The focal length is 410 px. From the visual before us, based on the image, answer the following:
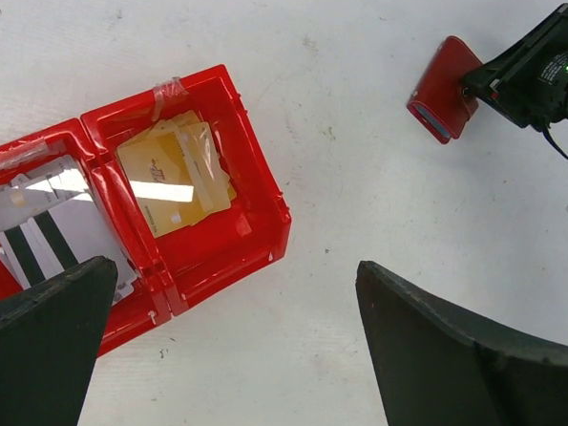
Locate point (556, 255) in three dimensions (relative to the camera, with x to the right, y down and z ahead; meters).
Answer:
(0.384, 0.061, 0.615)

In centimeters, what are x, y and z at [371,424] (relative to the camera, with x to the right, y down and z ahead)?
(10.2, 24.8, 48.7)

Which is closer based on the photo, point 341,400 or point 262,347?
point 262,347

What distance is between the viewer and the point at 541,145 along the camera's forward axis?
1.970 feet

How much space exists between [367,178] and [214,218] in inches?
7.31

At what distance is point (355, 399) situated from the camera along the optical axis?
18.78 inches

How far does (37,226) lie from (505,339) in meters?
0.35

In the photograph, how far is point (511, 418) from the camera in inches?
2.53

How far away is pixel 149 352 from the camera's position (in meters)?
0.38

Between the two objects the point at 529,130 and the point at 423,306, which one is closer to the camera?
the point at 423,306

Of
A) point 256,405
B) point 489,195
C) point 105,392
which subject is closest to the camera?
point 105,392

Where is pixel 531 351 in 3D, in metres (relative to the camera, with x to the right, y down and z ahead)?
(0.042, 0.023, 0.073)

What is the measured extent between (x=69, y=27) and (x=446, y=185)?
0.45 metres

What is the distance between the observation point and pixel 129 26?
0.37 meters

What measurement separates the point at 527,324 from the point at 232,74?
1.696ft

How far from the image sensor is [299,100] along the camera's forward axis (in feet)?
1.46

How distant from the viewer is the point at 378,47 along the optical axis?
486 mm

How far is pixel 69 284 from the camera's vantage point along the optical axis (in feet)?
0.35

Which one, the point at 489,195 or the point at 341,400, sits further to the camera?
the point at 489,195

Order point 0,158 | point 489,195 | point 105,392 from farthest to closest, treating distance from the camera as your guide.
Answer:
point 489,195 > point 105,392 > point 0,158

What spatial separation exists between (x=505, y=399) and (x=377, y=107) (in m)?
0.45

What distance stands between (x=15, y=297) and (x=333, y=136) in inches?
15.70

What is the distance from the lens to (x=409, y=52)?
0.50m
